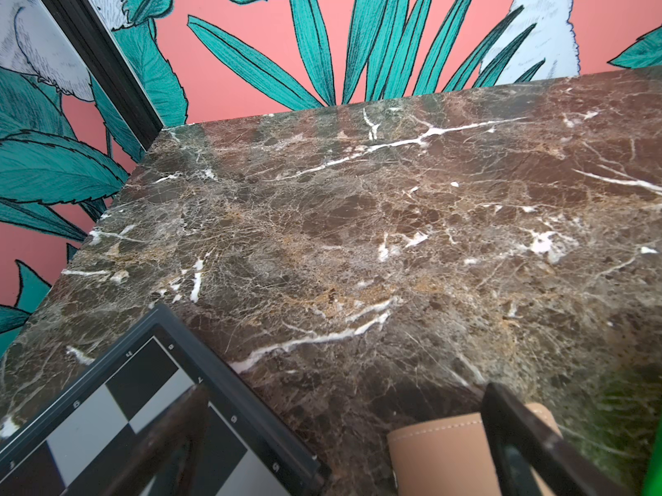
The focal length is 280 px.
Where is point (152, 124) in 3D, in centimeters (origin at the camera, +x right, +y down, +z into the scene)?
(-25.6, -16.7, 40.6)

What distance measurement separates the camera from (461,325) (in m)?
0.174

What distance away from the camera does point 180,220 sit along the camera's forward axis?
0.275 metres

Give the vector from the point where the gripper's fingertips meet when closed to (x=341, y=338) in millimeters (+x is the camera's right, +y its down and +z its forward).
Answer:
(4, 6, 86)

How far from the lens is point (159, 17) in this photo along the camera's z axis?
330 millimetres

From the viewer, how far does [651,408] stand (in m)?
0.135

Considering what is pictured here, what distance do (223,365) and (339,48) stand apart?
1.197 feet

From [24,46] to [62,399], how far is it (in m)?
0.335

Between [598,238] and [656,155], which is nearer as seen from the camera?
[598,238]

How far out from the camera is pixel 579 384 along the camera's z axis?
0.146 m

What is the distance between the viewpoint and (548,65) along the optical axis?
358mm

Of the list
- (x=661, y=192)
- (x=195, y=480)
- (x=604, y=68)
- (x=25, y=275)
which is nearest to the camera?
(x=195, y=480)

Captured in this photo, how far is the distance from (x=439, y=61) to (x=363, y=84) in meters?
0.103

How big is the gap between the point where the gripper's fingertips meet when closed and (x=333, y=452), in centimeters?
7.2

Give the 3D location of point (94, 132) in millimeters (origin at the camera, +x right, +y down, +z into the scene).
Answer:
(-291, -133, 351)

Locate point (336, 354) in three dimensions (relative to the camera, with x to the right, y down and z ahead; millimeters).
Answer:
(4, 62, 176)

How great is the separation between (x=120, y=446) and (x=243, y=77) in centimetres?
38.7

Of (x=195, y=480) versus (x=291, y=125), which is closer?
(x=195, y=480)

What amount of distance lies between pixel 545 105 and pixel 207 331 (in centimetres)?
40.1

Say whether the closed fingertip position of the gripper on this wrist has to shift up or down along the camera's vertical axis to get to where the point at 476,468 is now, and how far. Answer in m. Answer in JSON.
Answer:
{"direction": "down", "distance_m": 0.040}

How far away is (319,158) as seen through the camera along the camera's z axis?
0.302 metres

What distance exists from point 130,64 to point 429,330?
0.463m

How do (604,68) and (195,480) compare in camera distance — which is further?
(604,68)

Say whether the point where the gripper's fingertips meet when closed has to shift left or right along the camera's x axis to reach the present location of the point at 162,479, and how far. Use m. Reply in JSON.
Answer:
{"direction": "left", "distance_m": 0.051}

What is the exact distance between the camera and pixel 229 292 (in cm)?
21.5

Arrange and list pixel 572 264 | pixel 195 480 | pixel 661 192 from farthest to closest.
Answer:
pixel 661 192 → pixel 572 264 → pixel 195 480

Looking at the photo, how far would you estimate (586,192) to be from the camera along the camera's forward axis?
221mm
